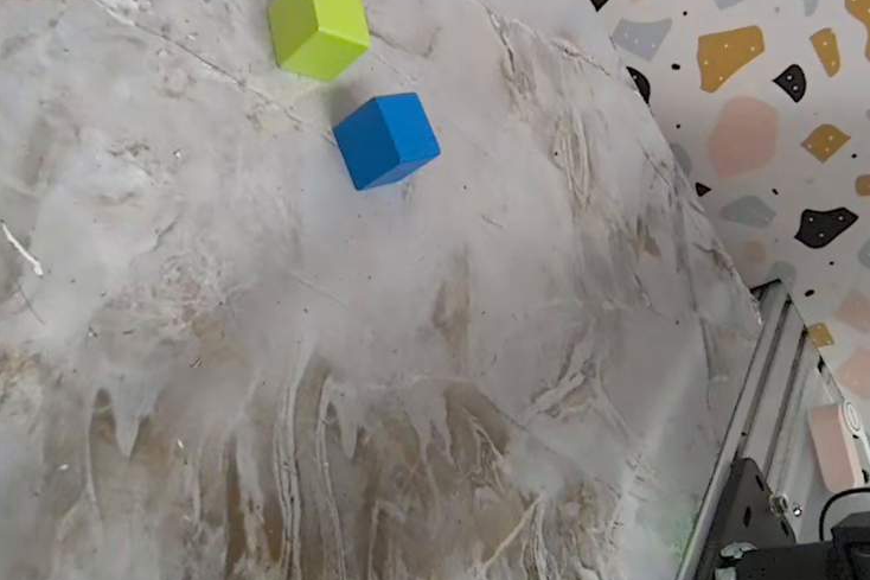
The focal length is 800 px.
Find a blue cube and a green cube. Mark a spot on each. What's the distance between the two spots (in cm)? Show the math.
Blue cube: at (385, 136), depth ≈ 34.4 cm
Green cube: at (322, 37), depth ≈ 33.8 cm
Offset in the image plane ≈ 4.7 cm
Depth offset = 34.4 − 33.8 = 0.6 cm
Distance = √(offset in the image plane² + depth offset²) = √(4.7² + 0.6²) = 4.7 cm
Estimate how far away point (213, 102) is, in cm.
32.0
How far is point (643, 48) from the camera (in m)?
0.651
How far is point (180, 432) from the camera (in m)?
0.269
